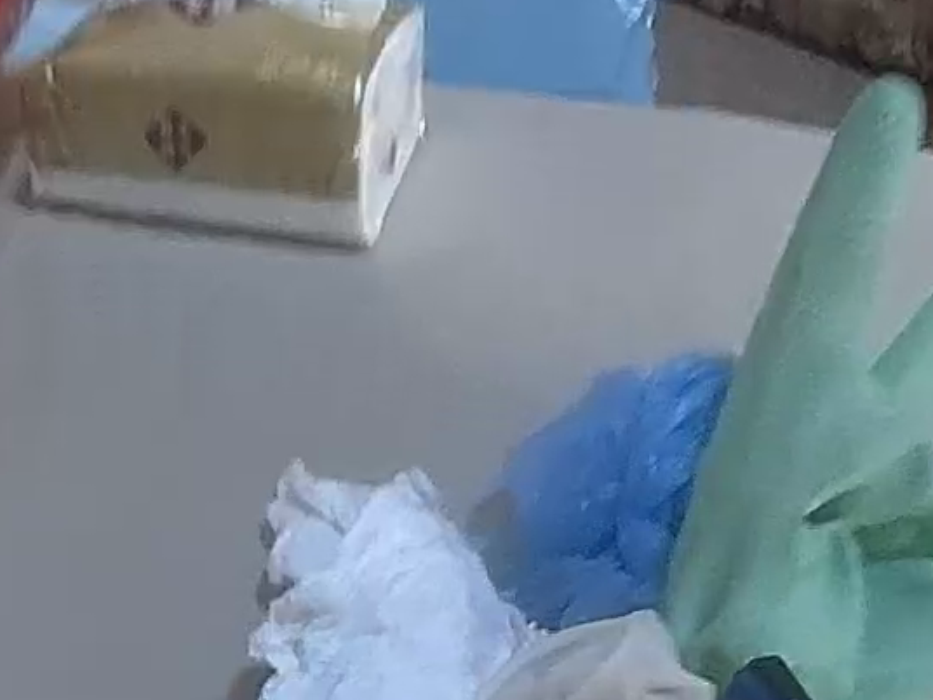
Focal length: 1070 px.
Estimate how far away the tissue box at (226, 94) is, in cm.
34.4
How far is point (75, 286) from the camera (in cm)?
31.9
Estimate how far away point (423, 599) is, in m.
0.172
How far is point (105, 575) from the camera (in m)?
0.230
